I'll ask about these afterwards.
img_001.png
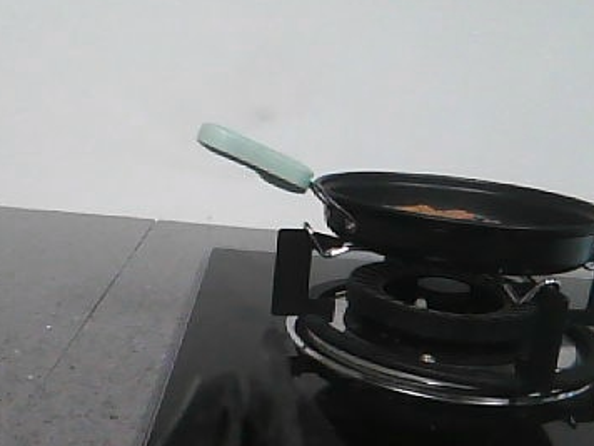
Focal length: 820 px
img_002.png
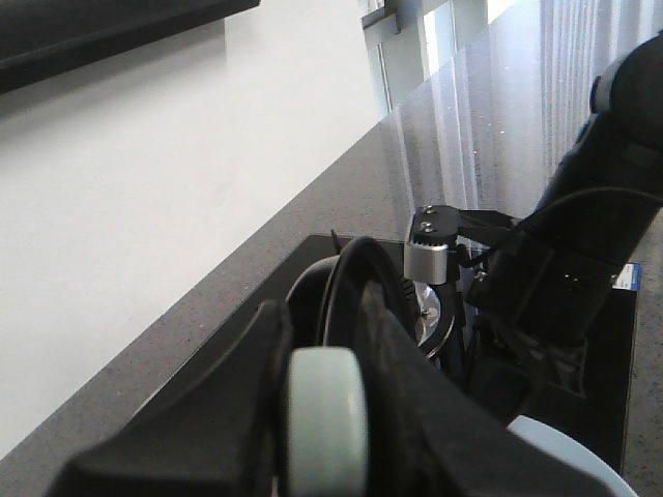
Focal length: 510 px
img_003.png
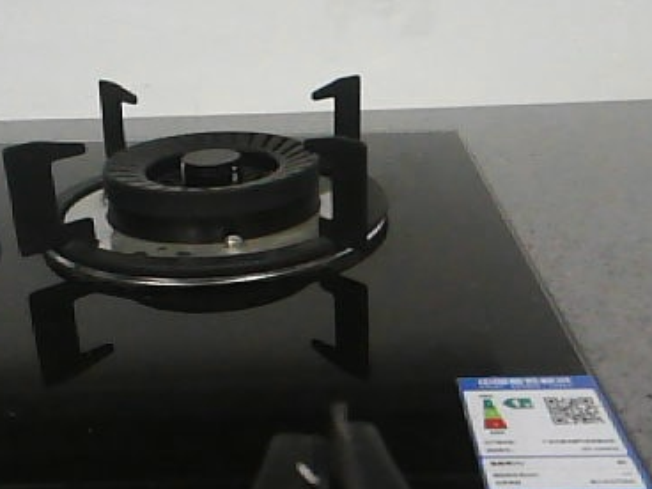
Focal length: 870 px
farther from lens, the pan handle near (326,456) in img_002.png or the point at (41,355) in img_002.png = point at (41,355) in img_002.png
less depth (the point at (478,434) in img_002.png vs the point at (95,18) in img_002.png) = point at (478,434) in img_002.png
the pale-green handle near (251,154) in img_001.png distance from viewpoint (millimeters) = 401
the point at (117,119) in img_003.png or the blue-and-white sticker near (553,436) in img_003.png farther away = point at (117,119) in img_003.png
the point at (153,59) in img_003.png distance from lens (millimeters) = 697
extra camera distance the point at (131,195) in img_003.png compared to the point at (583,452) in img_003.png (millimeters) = 149
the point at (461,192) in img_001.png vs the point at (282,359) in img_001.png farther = point at (461,192) in img_001.png
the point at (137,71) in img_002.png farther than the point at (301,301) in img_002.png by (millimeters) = 429
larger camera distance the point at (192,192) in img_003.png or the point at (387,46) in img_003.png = point at (387,46) in img_003.png
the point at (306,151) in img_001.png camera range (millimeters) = 729
